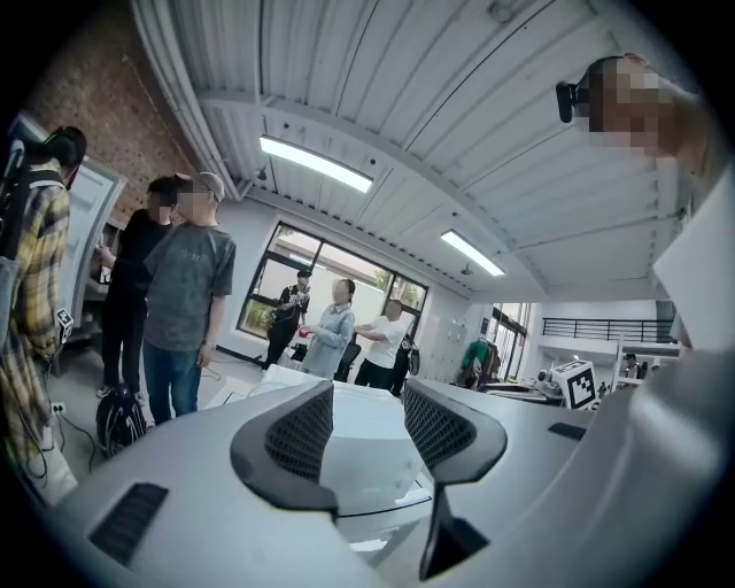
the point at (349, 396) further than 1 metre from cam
nope

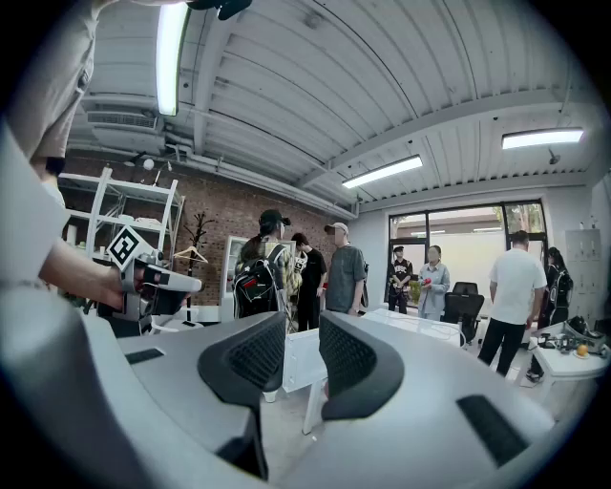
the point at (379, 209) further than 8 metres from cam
nope

